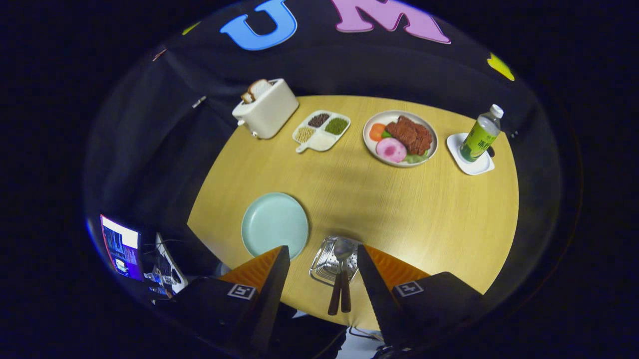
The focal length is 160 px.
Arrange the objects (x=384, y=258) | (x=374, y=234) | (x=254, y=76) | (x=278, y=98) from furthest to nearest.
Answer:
(x=254, y=76)
(x=278, y=98)
(x=374, y=234)
(x=384, y=258)

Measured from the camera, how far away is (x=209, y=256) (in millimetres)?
1010

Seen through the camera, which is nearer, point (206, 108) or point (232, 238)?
point (232, 238)

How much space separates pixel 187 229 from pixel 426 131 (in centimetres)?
144.7

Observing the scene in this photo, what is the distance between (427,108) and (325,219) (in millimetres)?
514

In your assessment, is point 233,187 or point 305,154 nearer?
point 305,154

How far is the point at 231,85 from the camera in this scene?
63.5 centimetres

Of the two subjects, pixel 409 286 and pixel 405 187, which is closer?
pixel 409 286

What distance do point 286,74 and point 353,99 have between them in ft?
1.06

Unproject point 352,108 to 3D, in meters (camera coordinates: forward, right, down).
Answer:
(0.502, 0.099, -0.306)

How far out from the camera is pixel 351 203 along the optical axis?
0.37 m

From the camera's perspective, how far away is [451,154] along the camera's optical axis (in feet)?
1.06

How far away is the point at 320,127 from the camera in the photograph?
19.18 inches

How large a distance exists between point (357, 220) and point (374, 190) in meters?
0.09

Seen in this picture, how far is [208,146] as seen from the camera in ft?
2.90

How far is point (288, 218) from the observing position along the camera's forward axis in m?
0.40

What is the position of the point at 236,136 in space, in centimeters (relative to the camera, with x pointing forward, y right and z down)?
(66.9, -41.8, -27.3)

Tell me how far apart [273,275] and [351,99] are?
0.64 meters

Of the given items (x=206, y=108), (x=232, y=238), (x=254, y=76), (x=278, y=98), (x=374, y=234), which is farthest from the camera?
(x=206, y=108)

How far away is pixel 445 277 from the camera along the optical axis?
0.198 ft

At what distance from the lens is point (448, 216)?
276 mm

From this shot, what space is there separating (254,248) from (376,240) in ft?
1.03

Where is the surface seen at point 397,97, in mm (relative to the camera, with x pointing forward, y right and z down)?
(483, 274, -382)
